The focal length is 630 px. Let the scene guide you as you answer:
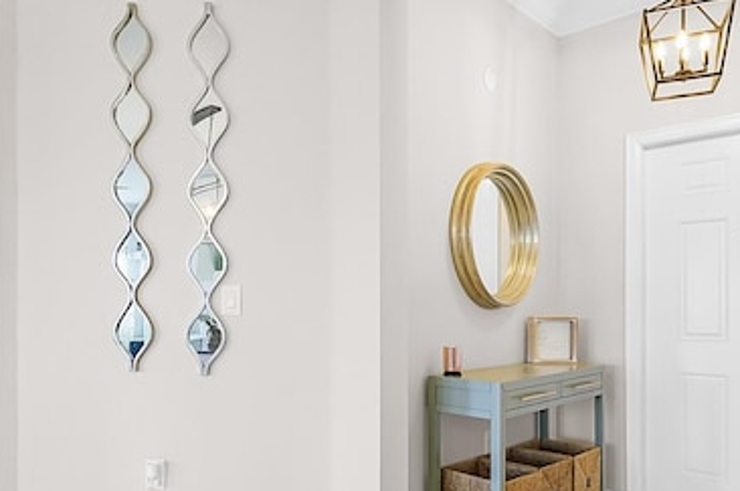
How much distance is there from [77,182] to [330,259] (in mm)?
1071

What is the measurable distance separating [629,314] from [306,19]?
2.28 m

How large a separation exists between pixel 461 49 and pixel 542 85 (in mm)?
762

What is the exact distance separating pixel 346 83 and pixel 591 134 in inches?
70.8

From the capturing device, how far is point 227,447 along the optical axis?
2.47 meters

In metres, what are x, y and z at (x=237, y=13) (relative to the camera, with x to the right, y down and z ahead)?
(-0.54, -0.93, 2.64)

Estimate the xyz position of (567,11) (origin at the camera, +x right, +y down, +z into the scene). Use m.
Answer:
(1.09, -1.30, 3.83)

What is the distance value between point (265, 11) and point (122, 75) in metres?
0.64

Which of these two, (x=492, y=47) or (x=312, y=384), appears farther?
(x=492, y=47)

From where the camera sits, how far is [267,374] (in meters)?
2.52

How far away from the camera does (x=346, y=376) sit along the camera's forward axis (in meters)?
2.48

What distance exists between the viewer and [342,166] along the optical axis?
257cm

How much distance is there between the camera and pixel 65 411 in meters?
2.45

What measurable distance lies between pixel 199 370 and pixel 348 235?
32.2 inches

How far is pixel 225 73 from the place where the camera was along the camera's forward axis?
2.62 m

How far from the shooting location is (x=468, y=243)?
3145 mm

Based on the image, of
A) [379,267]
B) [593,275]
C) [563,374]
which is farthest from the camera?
[593,275]

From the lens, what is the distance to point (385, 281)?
2441 millimetres

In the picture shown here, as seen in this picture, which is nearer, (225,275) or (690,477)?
(225,275)

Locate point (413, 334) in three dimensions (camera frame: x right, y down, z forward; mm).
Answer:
(189, 404, 2831)

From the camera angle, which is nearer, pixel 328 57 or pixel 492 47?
pixel 328 57

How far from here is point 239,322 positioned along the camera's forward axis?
2.53m

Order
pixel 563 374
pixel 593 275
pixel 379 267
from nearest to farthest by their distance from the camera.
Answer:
pixel 379 267 < pixel 563 374 < pixel 593 275
